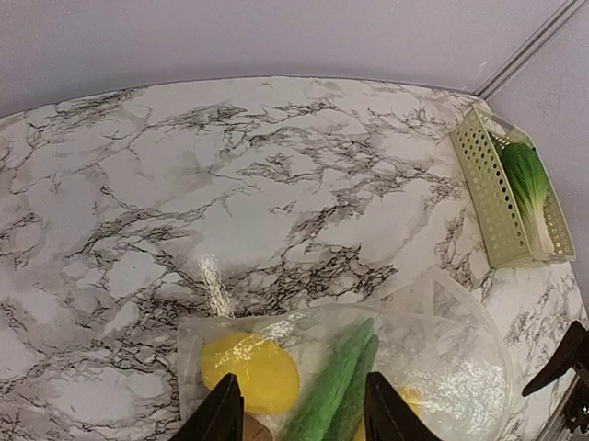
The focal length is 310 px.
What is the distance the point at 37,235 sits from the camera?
233mm

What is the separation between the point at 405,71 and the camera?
54.4cm

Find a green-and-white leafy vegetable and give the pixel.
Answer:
[534,197]

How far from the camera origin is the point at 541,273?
48.8 centimetres

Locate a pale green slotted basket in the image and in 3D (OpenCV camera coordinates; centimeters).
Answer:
(487, 197), at (30.3, -4.8, 44.1)

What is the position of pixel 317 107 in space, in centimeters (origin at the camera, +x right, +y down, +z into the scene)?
(2.6, -17.5, 43.0)

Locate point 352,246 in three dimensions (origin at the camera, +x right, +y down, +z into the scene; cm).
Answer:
(5.9, 2.3, 35.3)

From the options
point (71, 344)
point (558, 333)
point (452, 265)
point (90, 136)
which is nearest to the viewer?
point (71, 344)

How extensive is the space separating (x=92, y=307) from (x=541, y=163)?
0.736 m

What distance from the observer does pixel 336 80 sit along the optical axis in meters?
0.475

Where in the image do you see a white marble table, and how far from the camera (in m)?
(277, 156), 0.367 m

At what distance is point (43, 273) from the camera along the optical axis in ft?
0.735

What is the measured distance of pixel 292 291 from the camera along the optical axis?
30.7cm

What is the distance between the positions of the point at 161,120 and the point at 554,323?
0.748m

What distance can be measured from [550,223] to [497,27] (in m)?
0.425

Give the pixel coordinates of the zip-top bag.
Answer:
(451,341)

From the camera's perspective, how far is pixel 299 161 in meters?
0.377

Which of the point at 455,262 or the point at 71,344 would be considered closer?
the point at 71,344

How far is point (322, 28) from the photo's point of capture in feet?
1.284

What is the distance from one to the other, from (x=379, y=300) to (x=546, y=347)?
1.295 feet

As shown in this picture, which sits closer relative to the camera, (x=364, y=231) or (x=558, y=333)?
(x=364, y=231)
